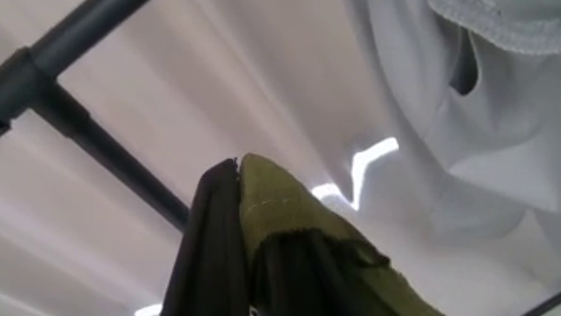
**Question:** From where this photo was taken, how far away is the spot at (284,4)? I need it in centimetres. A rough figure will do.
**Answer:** Its depth is about 104 cm.

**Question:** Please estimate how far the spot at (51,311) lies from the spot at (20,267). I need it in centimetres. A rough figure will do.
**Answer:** It's about 19 cm.

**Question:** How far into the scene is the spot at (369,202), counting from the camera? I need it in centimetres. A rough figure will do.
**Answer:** The spot at (369,202) sits about 145 cm away.

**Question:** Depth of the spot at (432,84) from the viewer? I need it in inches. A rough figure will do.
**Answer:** Depth: 20 in.

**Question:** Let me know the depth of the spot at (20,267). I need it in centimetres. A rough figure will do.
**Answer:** I'd estimate 112 cm.

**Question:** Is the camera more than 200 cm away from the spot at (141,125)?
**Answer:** no

